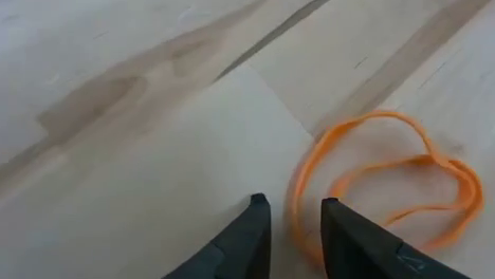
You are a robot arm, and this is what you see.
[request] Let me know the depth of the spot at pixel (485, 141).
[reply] Its depth is about 13.3 centimetres.
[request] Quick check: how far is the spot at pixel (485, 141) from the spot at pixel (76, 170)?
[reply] I get 15.0 centimetres.
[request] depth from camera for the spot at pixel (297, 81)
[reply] The spot at pixel (297, 81) sits about 12.1 centimetres away.
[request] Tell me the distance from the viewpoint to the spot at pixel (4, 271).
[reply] 9.2 centimetres.
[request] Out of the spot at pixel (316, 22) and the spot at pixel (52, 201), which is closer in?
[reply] The spot at pixel (52, 201), by the look of it.
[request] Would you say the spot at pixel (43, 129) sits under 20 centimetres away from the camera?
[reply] Yep
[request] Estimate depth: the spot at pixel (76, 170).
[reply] 10.1 centimetres from the camera.
